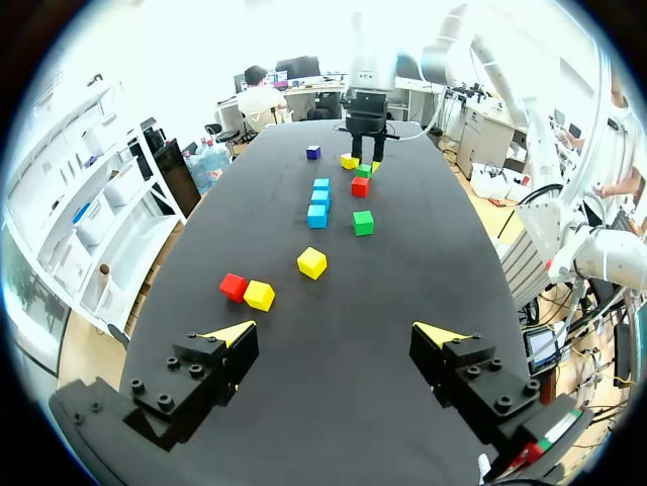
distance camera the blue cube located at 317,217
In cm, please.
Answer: 37.0
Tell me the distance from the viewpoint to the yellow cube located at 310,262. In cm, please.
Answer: 30.5
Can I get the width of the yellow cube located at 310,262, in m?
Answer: 0.040
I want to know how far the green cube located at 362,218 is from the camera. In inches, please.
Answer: 14.1
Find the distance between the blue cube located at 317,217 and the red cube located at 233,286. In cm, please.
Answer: 18.3
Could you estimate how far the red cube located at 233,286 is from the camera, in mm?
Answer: 283
